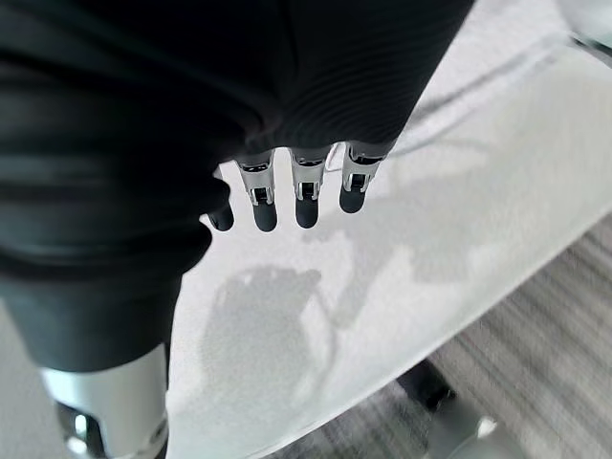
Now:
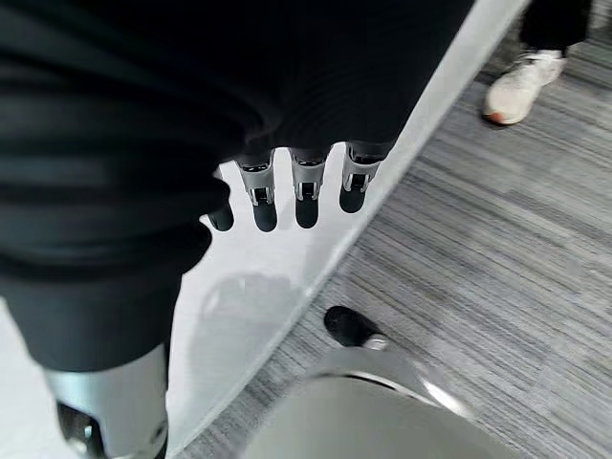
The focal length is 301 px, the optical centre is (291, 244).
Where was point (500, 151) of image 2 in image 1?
out of view
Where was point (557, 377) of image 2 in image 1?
out of view
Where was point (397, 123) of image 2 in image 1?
on the gripper
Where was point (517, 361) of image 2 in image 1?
out of view
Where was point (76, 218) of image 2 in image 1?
on the gripper
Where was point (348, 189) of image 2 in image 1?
on the gripper
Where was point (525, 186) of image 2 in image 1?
out of view
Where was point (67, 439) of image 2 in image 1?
on the gripper
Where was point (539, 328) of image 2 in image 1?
out of view
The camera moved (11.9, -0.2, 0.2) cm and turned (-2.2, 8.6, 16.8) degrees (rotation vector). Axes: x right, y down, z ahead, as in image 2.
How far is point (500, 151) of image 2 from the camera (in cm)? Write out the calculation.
In image 1: out of view, so can't triangulate
Depth: about 61.2 cm
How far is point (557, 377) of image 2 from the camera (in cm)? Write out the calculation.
In image 1: out of view, so can't triangulate
Depth: about 49.5 cm
